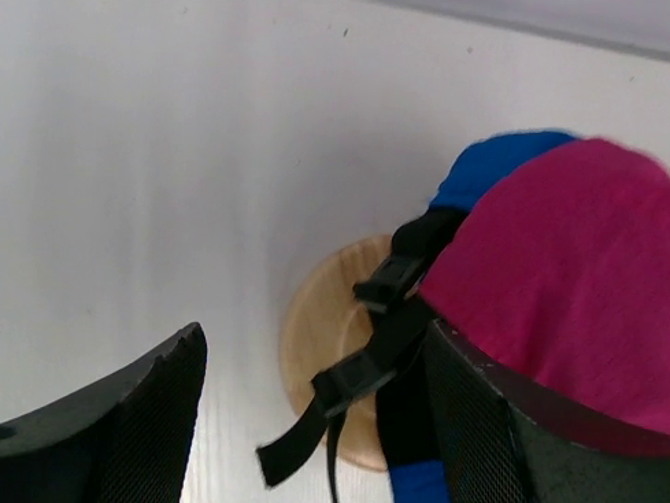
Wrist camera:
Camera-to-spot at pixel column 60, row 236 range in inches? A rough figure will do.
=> approximately 12 inches
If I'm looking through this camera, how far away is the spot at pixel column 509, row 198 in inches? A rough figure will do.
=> approximately 7 inches
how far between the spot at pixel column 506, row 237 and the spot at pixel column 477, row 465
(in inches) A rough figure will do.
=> approximately 3 inches
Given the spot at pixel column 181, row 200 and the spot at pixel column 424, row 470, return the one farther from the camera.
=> the spot at pixel column 181, row 200
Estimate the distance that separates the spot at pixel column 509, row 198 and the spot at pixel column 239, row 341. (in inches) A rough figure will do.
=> approximately 8 inches
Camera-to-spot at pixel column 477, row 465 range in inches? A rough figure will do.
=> approximately 4 inches
